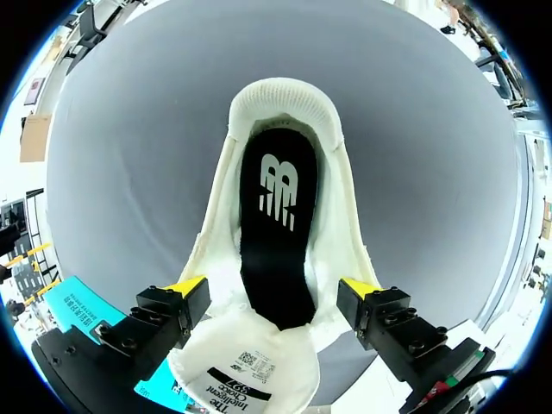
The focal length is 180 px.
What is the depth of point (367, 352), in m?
0.218
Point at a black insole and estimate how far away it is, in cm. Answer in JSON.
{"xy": [279, 180], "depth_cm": 14.1}
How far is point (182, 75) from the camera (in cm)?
15.8
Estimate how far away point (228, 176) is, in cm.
10.2
